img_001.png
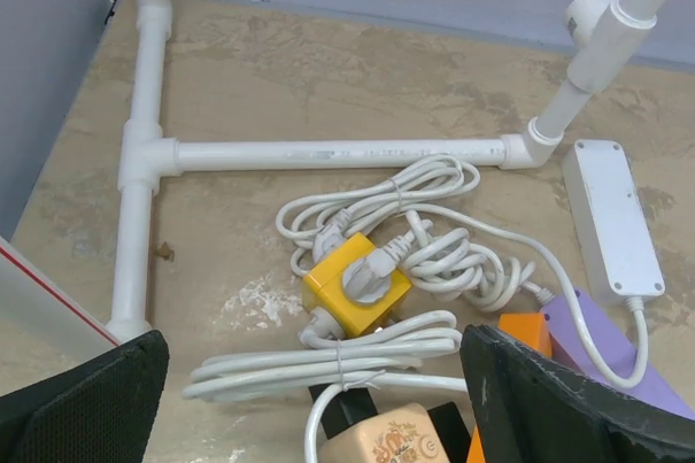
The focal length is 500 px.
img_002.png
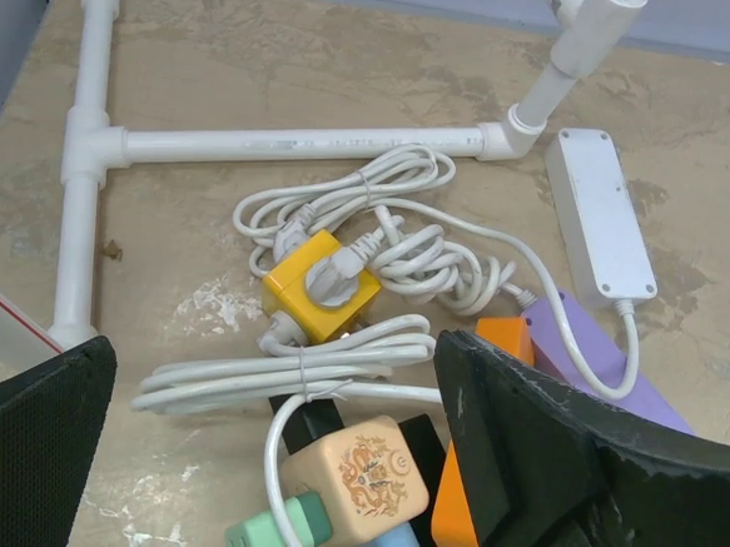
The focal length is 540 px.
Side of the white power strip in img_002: right.
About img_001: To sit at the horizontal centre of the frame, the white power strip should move left.
